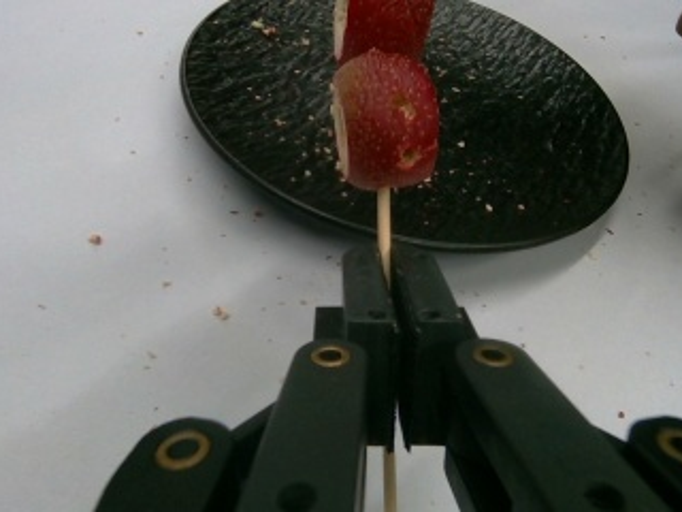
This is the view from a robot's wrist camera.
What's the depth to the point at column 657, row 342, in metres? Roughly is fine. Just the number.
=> 0.17
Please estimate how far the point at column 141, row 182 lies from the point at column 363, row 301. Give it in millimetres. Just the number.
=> 134
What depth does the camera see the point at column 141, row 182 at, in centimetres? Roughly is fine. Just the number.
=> 18
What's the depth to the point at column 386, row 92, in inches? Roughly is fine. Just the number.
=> 4
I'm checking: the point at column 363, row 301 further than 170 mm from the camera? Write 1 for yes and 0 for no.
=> 0
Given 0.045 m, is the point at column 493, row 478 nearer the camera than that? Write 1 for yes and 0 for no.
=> 0
